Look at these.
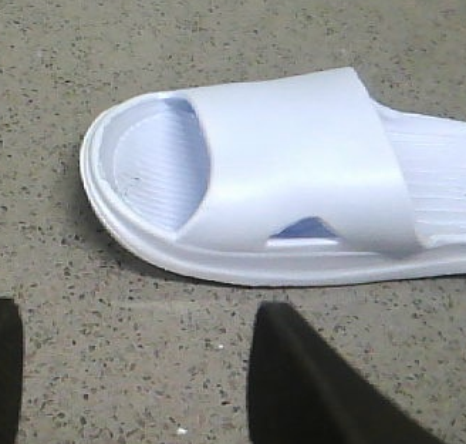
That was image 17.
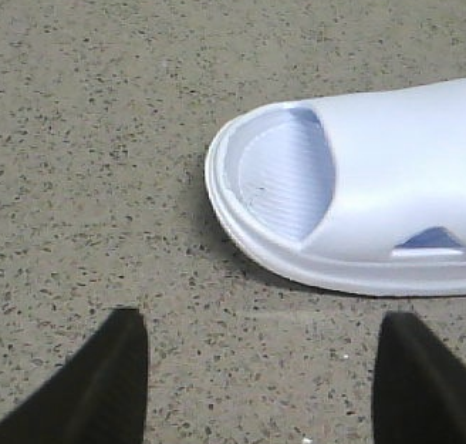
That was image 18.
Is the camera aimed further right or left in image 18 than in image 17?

Left.

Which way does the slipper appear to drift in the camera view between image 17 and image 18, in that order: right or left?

Right.

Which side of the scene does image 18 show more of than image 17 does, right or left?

Left.

